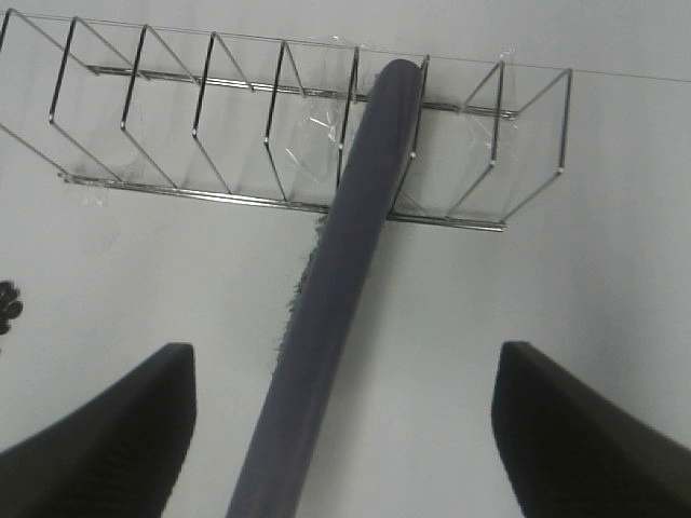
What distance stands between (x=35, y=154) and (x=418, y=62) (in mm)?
268

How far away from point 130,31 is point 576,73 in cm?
31.2

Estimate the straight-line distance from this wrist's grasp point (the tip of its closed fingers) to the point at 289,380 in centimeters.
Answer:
12.4

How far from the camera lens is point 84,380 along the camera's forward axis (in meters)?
0.347

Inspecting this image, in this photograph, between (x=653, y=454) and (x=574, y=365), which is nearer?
(x=653, y=454)

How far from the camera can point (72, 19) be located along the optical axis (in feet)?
1.242

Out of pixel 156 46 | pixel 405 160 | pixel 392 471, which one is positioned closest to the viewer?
pixel 405 160

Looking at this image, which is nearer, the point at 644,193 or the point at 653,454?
the point at 653,454

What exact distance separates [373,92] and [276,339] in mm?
168

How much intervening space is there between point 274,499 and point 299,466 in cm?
1.5

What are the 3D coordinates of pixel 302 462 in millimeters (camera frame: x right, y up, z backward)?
(-18, -94, -229)

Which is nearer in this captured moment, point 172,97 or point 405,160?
point 405,160

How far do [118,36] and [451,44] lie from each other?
0.233 m

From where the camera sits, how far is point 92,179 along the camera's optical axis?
365 mm

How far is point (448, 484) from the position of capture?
13.34 inches

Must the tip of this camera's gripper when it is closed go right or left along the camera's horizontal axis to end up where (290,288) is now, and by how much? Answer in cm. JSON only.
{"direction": "left", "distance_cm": 3.7}

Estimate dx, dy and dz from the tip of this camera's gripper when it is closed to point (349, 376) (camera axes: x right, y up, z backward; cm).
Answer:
(0.2, -5.6, -22.7)

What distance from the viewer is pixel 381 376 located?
0.348m

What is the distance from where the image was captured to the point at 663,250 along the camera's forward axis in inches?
14.18

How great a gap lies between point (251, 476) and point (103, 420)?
16.1 centimetres

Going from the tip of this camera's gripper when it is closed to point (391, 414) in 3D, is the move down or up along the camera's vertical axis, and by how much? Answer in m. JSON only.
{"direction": "down", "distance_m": 0.080}

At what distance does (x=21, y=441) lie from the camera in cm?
34.2

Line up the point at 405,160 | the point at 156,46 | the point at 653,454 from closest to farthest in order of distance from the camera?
the point at 653,454, the point at 405,160, the point at 156,46

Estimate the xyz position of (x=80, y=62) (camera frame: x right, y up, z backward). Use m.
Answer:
(-0.182, 0.123, -0.375)

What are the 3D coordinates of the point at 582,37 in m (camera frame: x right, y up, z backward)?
(0.166, 0.142, -0.382)

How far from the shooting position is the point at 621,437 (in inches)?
3.15

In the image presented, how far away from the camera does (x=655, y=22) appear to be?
1.256 feet
